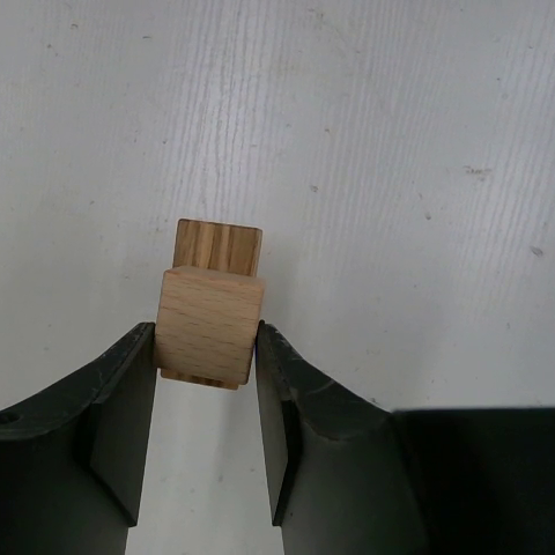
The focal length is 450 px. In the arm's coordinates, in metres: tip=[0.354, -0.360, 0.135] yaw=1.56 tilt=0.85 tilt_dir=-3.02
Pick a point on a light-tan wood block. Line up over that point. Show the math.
Light-tan wood block: pixel (209, 306)
Where the gripper would land: (204, 333)
Offset right in the picture ≈ 0.005 m
Offset up in the picture ≈ 0.011 m
Picture right, in the arm's axes = (cos(yaw), sin(yaw)) = (cos(1.56), sin(1.56)) = (0.011, 1.000)
Picture up, in the arm's axes = (-sin(yaw), cos(yaw)) = (-1.000, 0.011)
Move = offset right × picture right + offset up × picture up = 0.005 × (0.011, 1.000) + 0.011 × (-1.000, 0.011) = (-0.011, 0.005) m
Target = tip + move = (0.354, -0.360) + (-0.011, 0.005) = (0.343, -0.355) m
Length of the move = √((-0.011)² + 0.005²) = 0.012 m
Lined up before moving (within 0.02 m)? 0.012 < 0.02, so yes
